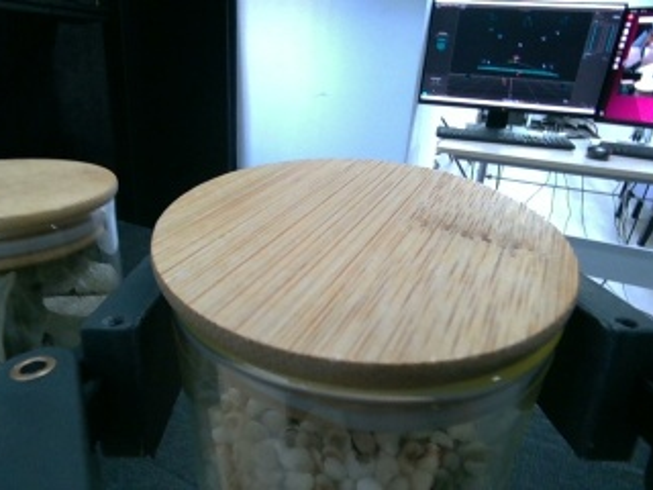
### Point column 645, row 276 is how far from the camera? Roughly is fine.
Approx. 5 ft.

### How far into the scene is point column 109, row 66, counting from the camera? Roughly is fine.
Approx. 5 ft.

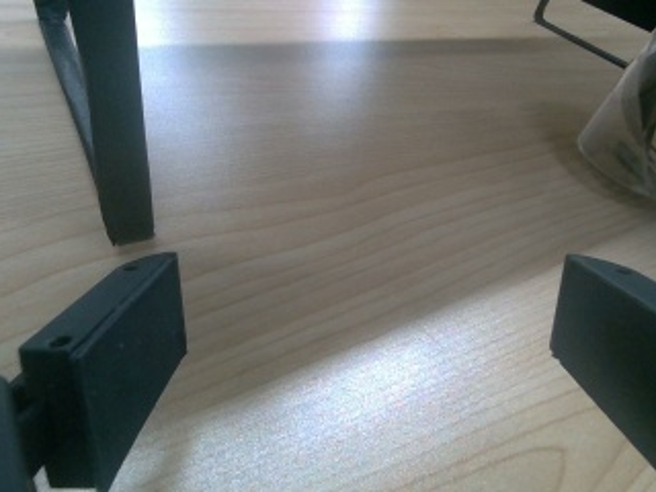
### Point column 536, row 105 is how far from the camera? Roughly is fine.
Approx. 1 ft.

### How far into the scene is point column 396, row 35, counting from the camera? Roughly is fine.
Approx. 1 ft.

